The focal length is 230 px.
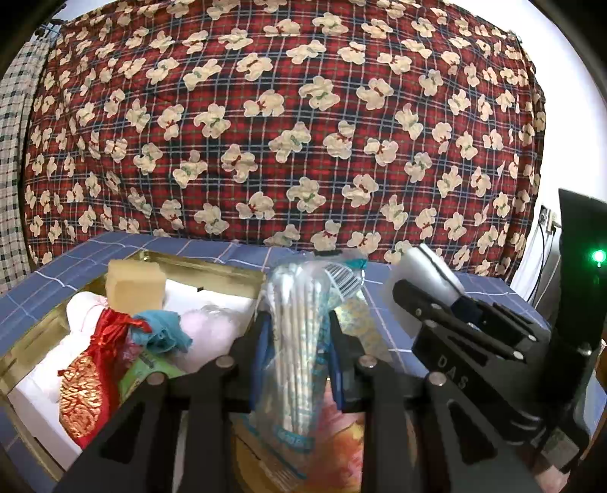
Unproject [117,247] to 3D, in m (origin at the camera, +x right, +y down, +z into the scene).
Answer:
(-0.382, -0.026, 0.387)

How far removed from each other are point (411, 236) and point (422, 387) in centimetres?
49.8

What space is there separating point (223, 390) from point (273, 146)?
0.415 metres

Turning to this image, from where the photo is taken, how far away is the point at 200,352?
0.493 ft

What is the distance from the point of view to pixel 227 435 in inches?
1.88

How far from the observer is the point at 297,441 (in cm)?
7.8

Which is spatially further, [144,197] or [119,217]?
[119,217]

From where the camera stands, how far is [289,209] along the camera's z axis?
0.456m

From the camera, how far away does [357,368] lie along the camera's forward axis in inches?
2.91

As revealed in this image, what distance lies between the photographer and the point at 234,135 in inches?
14.89

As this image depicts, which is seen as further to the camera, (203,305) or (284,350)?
(203,305)

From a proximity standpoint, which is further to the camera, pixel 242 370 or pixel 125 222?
pixel 125 222

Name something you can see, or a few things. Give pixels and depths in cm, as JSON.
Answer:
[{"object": "gold tin", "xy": [227, 275], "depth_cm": 28.0}, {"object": "plastic packet", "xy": [299, 341], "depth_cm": 9.8}]

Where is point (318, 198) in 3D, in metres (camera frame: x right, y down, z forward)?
(0.043, -0.120, 0.447)

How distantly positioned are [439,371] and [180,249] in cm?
45.9

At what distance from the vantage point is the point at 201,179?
0.415m

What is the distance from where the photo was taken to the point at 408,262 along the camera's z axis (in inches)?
6.13

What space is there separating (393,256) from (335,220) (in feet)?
0.573
